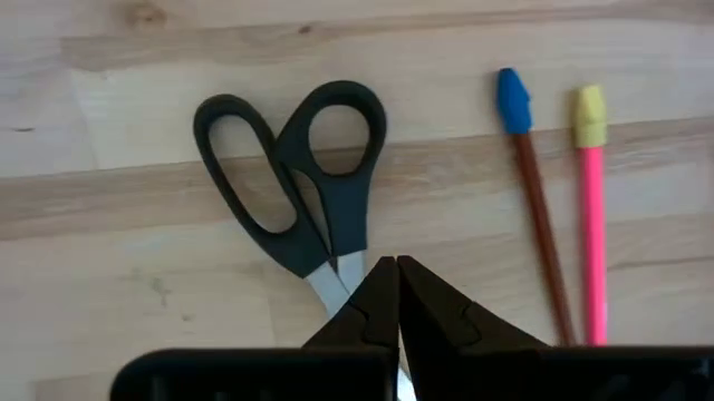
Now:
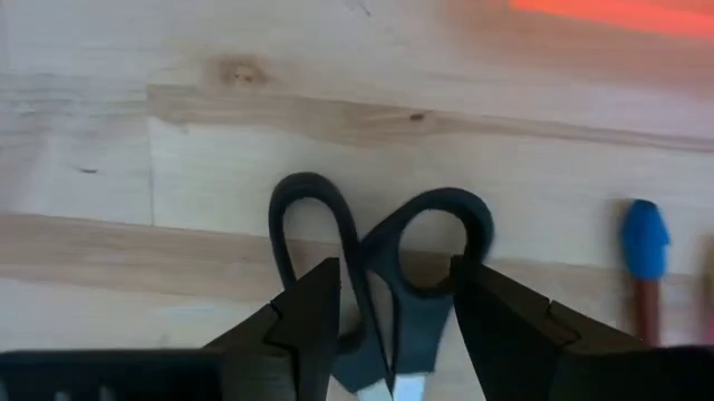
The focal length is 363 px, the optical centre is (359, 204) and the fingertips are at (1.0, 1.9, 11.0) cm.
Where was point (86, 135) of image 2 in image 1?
[11, 96]
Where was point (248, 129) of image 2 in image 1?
[161, 65]
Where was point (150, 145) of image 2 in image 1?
[75, 96]
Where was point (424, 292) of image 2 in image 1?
[339, 176]
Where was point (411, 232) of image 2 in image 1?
[321, 131]
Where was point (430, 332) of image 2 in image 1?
[356, 212]
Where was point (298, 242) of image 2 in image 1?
[229, 159]
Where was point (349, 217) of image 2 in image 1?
[265, 126]
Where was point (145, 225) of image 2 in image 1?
[91, 171]
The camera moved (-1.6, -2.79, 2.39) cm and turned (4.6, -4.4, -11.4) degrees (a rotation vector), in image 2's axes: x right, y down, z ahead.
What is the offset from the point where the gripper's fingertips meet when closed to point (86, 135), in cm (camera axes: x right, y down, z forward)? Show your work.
Same point in image 1: (11, 96)
Lens distortion: small
Corrected for the turn = (11, 96) rotated by (-4.6, 4.4, 11.4) degrees = (91, 75)
Shift in y = 75 - 135 = -60 px
Pixels from centre = 75 - 204 = -129 px
Depth = (focal length · move down - pixels from centre · move ahead) / shift = (363 · (-2.79) - (-129) · 2.39) / (-60) = (-1012.77 - (-308.31)) / (-60) = -704.46 / (-60) = 11.7 cm
Right of the camera ≈ -9.0 cm
Down from the camera ≈ -2.3 cm
Offset = (right, down, depth) - fingertips = (-9.0, -2.3, 11.7) - (1.0, 1.9, 11.0) = (-10.0, -4.2, 0.7) cm
If I closed now, would that point be between the fingertips? no
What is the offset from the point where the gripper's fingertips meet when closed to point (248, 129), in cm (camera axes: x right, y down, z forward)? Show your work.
Same point in image 1: (161, 65)
Lens distortion: small
Corrected for the turn = (161, 65) rotated by (-4.6, 4.4, 11.4) degrees = (227, 70)
Shift in y = 70 - 129 = -59 px
Pixels from centre = 70 - 204 = -134 px
Depth = (focal length · move down - pixels from centre · move ahead) / shift = (363 · (-2.79) - (-134) · 2.39) / (-59) = (-1012.77 - (-320.26)) / (-59) = -692.51 / (-59) = 11.7 cm
Right of the camera = (x - centre x) · depth / focal length = (248 - 359) · 11.7 / 363 = -3.6 cm
Down from the camera = (y - centre y) · depth / focal length = (129 - 204) · 11.7 / 363 = -2.4 cm
Offset = (right, down, depth) - fingertips = (-3.6, -2.4, 11.7) - (1.0, 1.9, 11.0) = (-4.6, -4.3, 0.7) cm
If I closed now, would that point be between the fingertips? no
